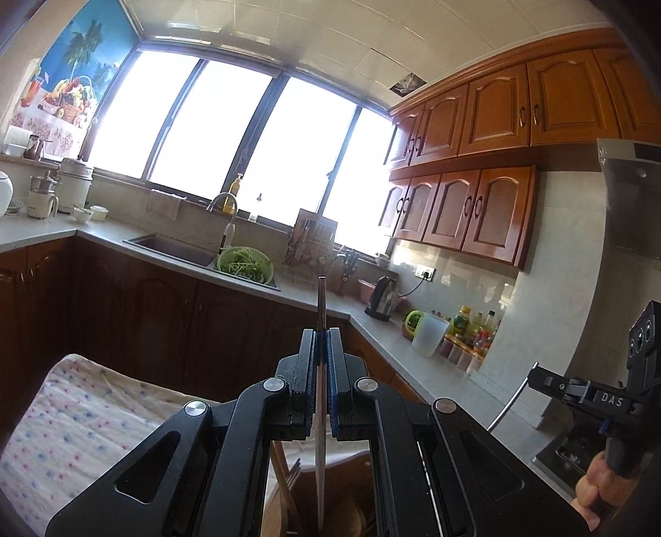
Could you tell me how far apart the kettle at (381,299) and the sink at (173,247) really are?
~46.4 inches.
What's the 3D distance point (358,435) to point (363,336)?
~39.7 inches.
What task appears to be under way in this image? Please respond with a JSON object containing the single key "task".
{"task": "handling a long, thin utensil above a container of utensils with a gripper"}
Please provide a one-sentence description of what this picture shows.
A black gripper holds a long, thin utensil upright above a container of utensils in a kitchen with wooden cabinets, a long countertop and bright windows, while a second hand-held device is visible at the right.
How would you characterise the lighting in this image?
Bright, overexposed windows; darker lower cabinets.
